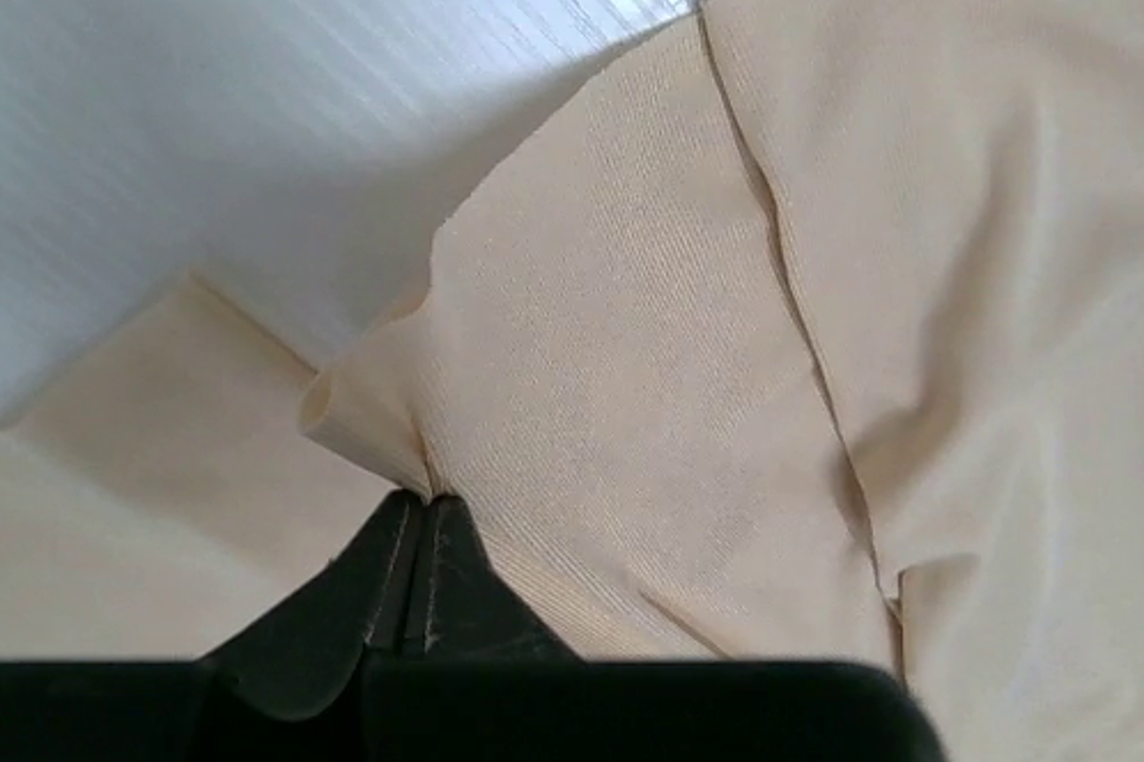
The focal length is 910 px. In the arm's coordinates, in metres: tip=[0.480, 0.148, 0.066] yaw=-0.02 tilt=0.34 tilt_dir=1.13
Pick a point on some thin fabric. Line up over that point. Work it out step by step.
Thin fabric: at (800, 352)
Going straight down, the gripper lands at: (404, 387)
Error right in the picture ≈ 0.089 m
Error up in the picture ≈ -0.002 m
Picture right, in the arm's axes = (cos(yaw), sin(yaw)) = (cos(-0.02), sin(-0.02)) = (1.000, -0.020)
Picture up, in the arm's axes = (-sin(yaw), cos(yaw)) = (0.020, 1.000)
Move = error right × picture right + error up × picture up = 0.089 × (1.000, -0.020) + (-0.002) × (0.020, 1.000) = (0.089, -0.004) m
New position = tip + move = (0.480, 0.148) + (0.089, -0.004) = (0.569, 0.144) m
Length of the move = √(0.089² + (-0.004)²) = 0.089 m
Already lined up (within 0.02 m)? 0.089 ≥ 0.02, so no
